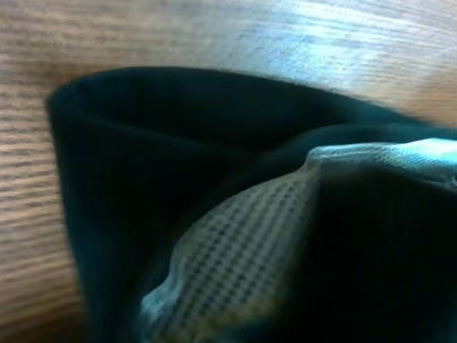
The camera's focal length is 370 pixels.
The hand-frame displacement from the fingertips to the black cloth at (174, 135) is 2 cm to the left, 4 cm up and 2 cm forward.
